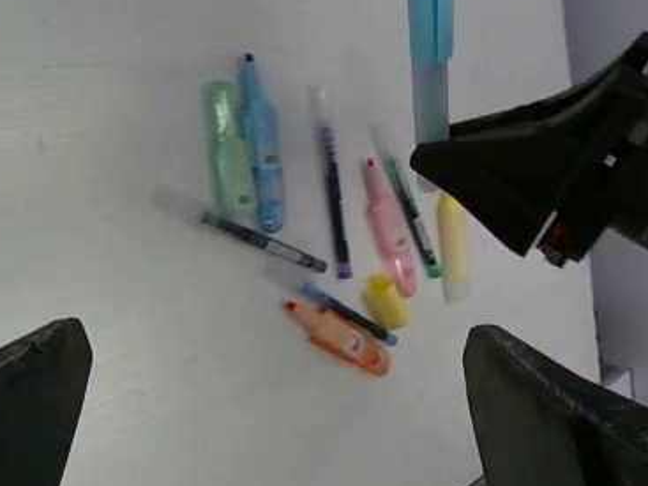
**What's the spacing between the jaw tips and the blue marker at (258,113)?
A) 0.682 meters
B) 0.150 meters
C) 1.456 meters
D) 0.319 meters**
D

**With 0.17 meters more along my pointing direction, would I still be short of the yellow cap at (384,297)?
A) No
B) Yes**
B

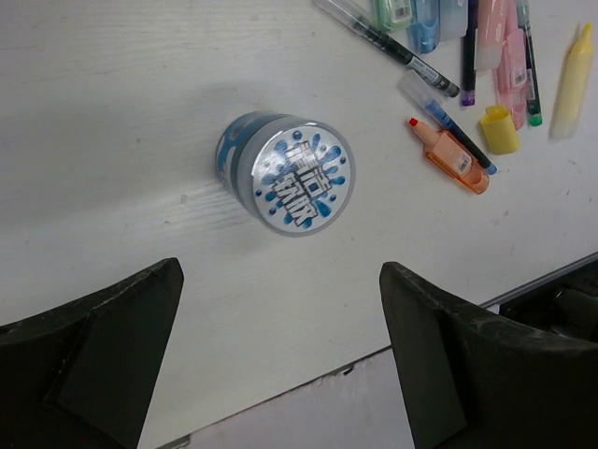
**What's the spacing between the jaw tips and the pink marker at (511,72)?
A) 0.289 meters
B) 0.197 meters**
A

**With 0.08 meters more along my pointing direction, would I still be short of the orange marker at (443,150)?
A) Yes
B) No**
A

